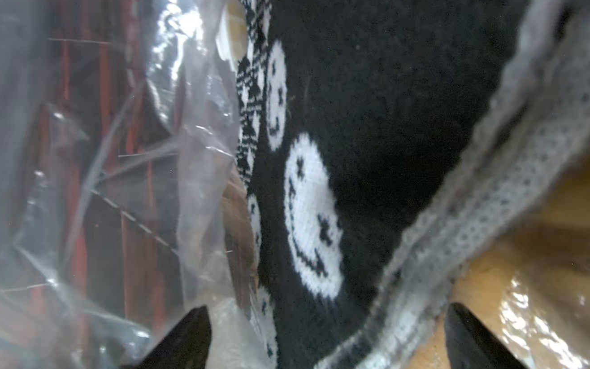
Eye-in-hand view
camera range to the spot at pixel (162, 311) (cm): 45.3
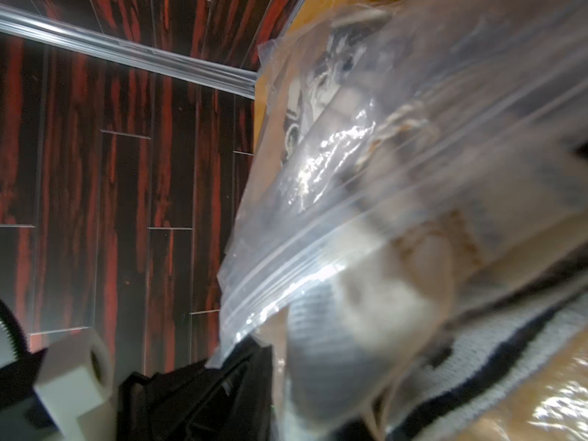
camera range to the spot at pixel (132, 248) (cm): 64.2
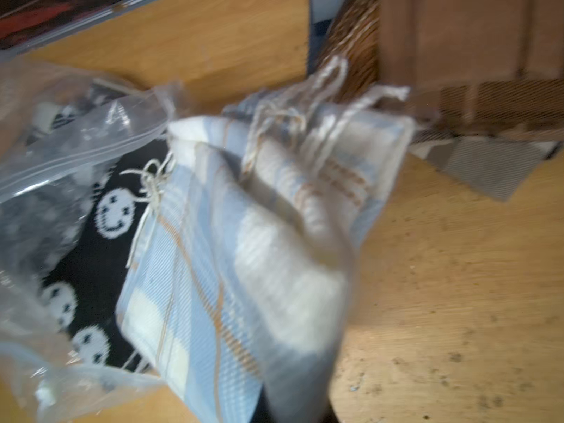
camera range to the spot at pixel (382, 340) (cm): 26.6
